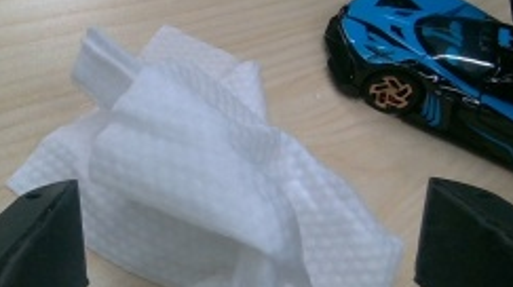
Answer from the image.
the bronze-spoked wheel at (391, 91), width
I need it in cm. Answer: 2.3 cm
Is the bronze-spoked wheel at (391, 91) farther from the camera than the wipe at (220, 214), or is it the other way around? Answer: The bronze-spoked wheel
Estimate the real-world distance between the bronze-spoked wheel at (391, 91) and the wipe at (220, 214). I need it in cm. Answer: 11.9 cm
